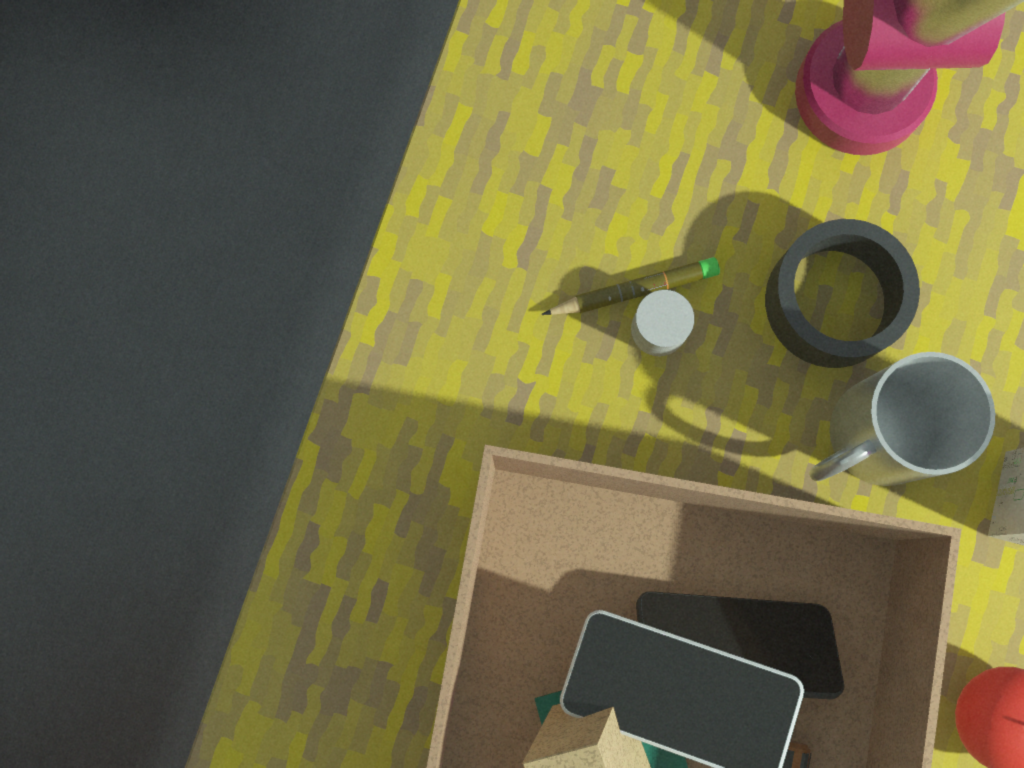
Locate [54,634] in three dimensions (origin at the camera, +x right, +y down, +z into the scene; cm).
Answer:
(-58.9, 32.3, 166.1)

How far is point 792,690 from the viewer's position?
0.82 m

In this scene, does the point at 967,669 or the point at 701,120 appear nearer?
the point at 967,669

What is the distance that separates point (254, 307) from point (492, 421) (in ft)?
2.85

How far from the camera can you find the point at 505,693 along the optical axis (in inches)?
35.43

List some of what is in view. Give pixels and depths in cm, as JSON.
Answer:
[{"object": "mug", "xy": [913, 420], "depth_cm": 92.6}, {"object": "phone", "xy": [682, 694], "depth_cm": 82.7}]

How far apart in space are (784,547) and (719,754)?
0.17m

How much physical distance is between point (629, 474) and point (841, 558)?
20.4 cm

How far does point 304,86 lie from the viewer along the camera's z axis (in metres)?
1.77

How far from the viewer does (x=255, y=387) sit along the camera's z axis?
170.7 centimetres

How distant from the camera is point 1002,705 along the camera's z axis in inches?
33.13

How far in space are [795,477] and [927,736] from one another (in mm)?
210

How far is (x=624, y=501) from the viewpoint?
0.92 metres

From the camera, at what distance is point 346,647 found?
0.91 metres

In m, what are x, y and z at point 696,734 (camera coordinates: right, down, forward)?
(0.117, 0.223, 0.821)

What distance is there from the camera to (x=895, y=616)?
2.904 ft

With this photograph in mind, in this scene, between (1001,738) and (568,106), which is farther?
(568,106)
